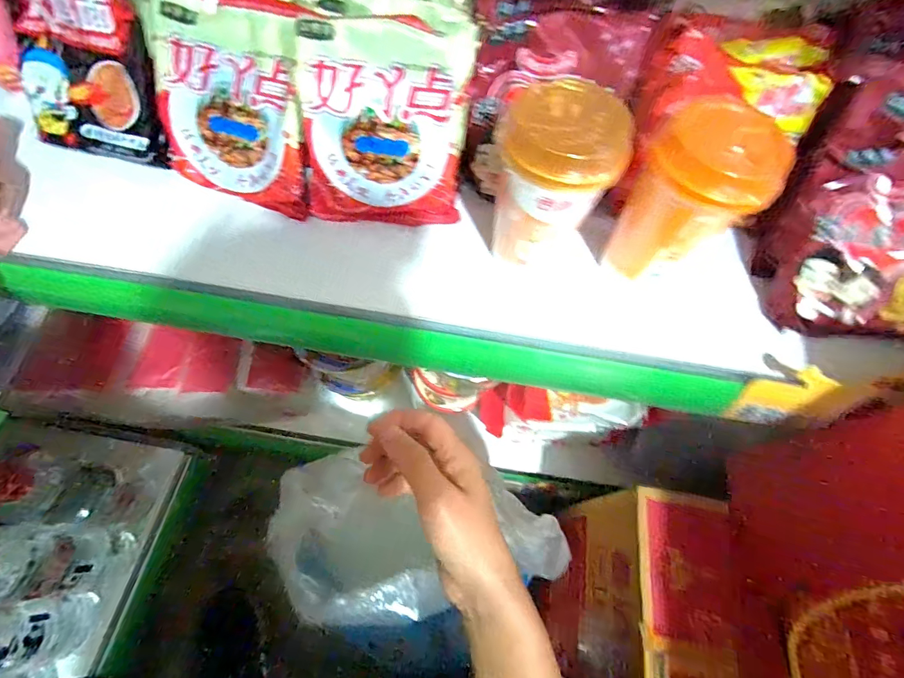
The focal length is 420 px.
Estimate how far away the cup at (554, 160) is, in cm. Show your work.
Edge pixels: (544, 81), (544, 259)
Real size ≈ 12.7 cm
Size in pixels = 259 - 81 = 178 px
Distance = focal length * real size / size in pixels = 420 * 12.7 / 178 = 30.0 cm
